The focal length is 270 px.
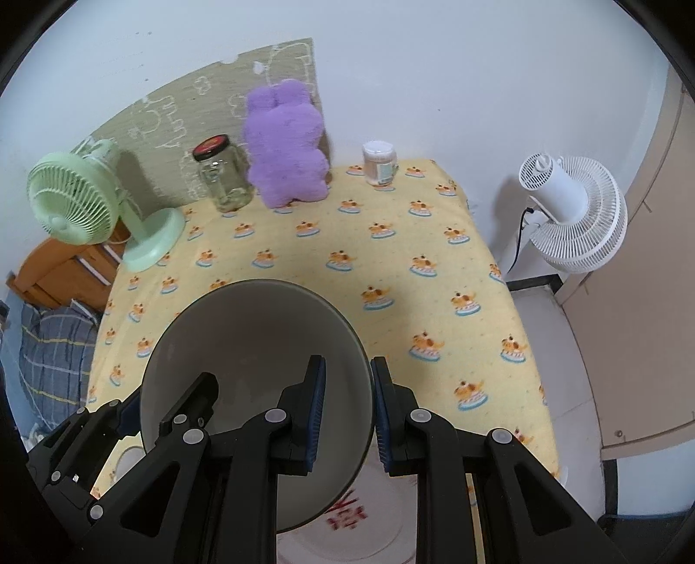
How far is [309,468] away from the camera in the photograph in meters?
0.068

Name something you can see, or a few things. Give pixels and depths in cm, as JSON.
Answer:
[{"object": "white plate", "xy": [390, 520], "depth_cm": 18.3}]

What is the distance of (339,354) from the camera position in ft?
0.400

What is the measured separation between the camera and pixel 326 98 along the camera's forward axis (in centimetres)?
38.2

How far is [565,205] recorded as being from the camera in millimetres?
382

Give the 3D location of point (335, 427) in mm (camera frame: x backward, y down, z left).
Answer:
(-117, 62, 5)

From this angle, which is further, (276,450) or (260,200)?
(260,200)

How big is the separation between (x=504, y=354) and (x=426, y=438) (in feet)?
0.893

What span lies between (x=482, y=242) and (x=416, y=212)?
11.7cm

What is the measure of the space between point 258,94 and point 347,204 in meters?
0.255

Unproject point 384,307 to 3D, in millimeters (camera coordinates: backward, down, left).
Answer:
(-329, 13, -48)

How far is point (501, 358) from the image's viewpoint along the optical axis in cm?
27.8

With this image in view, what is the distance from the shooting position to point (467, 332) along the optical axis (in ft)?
0.985

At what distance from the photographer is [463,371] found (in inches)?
10.90

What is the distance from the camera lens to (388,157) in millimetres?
409

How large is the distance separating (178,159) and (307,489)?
0.591 m

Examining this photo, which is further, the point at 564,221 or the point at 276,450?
the point at 564,221

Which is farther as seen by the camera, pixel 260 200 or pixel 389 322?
pixel 260 200
